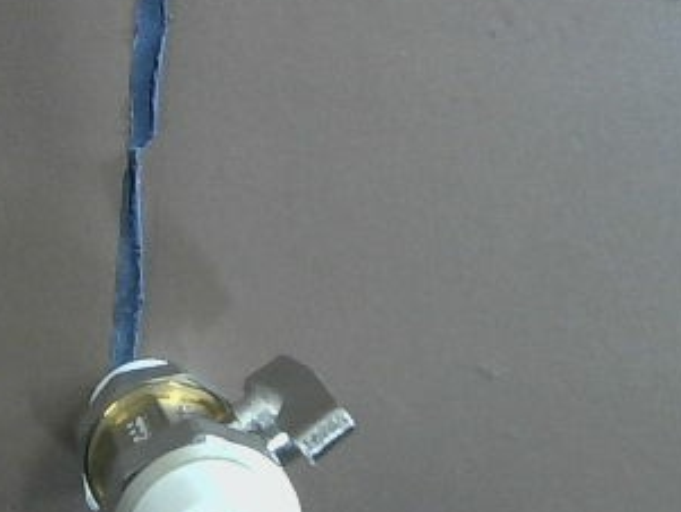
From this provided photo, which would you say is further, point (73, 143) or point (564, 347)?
point (564, 347)

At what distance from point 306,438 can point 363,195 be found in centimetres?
9.3

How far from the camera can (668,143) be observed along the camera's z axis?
1.062ft

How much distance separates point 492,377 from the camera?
318 mm

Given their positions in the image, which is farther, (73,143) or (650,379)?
(650,379)

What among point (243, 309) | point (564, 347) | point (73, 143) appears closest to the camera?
point (73, 143)

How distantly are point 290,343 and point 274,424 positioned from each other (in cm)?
6.9

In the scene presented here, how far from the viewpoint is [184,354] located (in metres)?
0.288

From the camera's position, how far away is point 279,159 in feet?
0.940

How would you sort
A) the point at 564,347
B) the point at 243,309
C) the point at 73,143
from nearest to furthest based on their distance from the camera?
the point at 73,143 → the point at 243,309 → the point at 564,347

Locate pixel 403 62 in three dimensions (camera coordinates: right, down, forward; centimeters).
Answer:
(1.8, -5.4, 29.3)

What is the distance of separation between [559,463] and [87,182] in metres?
0.166

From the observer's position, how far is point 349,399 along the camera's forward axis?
1.001 ft

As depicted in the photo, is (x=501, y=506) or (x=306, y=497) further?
(x=501, y=506)

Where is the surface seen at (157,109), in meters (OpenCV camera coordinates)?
(-0.048, -0.039, 0.274)

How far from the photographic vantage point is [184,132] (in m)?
0.277

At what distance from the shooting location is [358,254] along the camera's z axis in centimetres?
29.9

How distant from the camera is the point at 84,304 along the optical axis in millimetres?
276

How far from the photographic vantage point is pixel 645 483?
341 mm

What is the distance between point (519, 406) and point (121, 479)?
0.477 ft

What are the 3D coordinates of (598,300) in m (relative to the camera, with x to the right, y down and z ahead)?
(0.076, 0.013, 0.325)

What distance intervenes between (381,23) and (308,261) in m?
0.069
